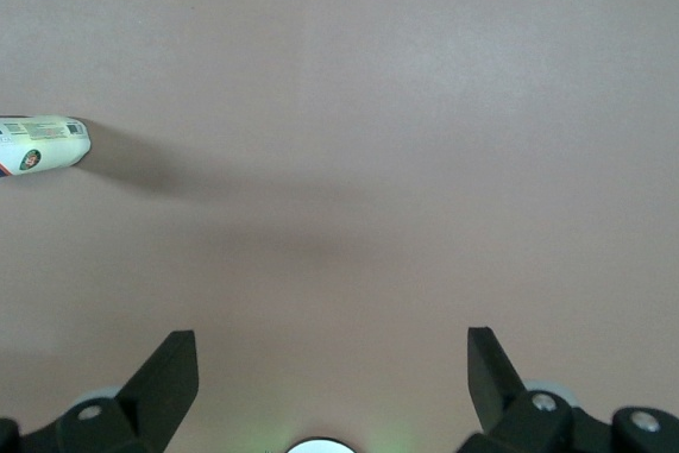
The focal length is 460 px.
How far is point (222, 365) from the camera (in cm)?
69.6
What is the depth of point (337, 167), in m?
0.65
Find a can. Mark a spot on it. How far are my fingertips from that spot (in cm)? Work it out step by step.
Where the fingertips would meet: pixel (332, 337), depth ~ 16.4 cm
Can: pixel (18, 144), depth ~ 53.5 cm
Forward = object depth - fingertip depth = 53.5 - 16.4 = 37.1 cm
Right of the fingertips ~ -39.4 cm
Down from the fingertips ~ -8.9 cm
Distance = sqrt(forward**2 + right**2 + down**2) = sqrt(37.1**2 + (-39.4)**2 + (-8.9)**2) = 54.8 cm
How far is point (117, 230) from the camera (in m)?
0.68
